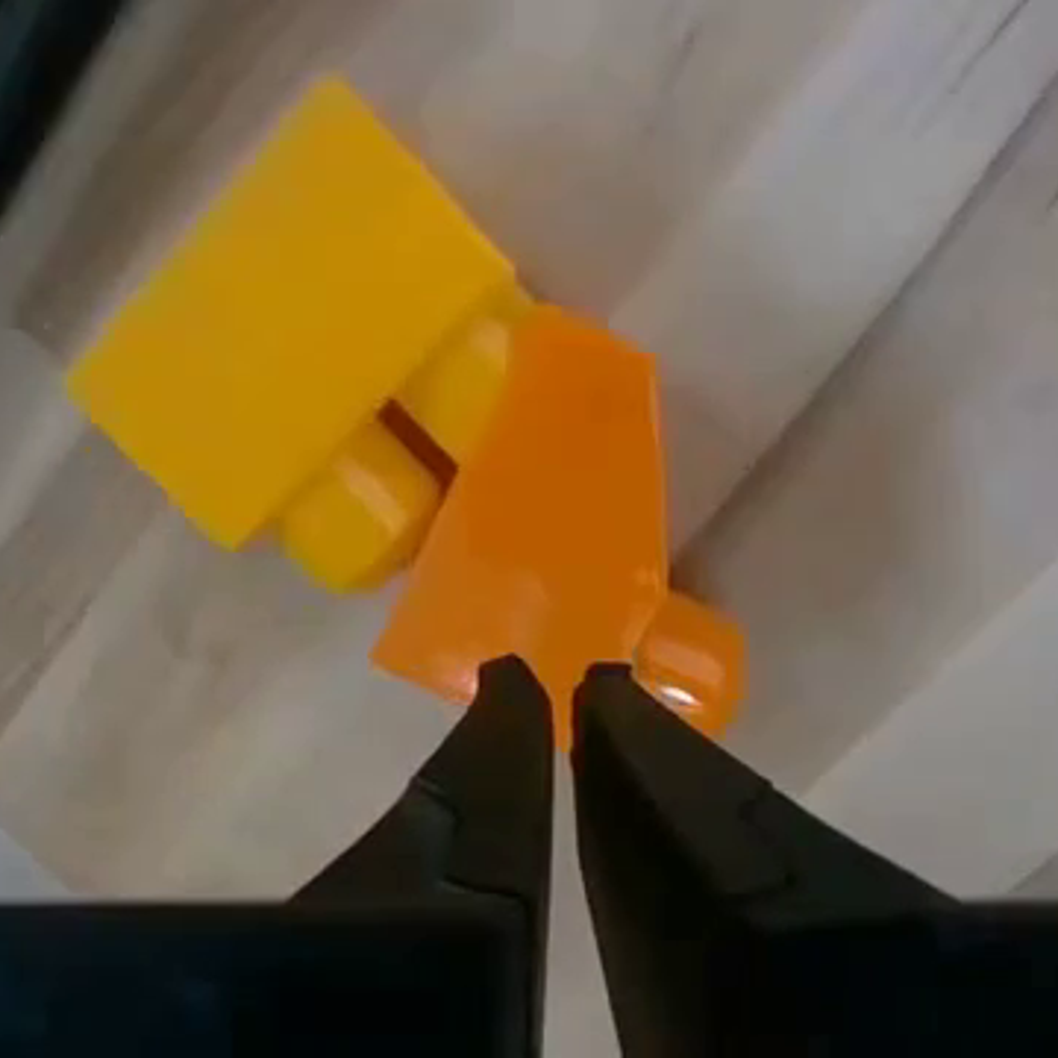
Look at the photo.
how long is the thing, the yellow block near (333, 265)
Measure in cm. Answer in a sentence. It's about 6 centimeters long.
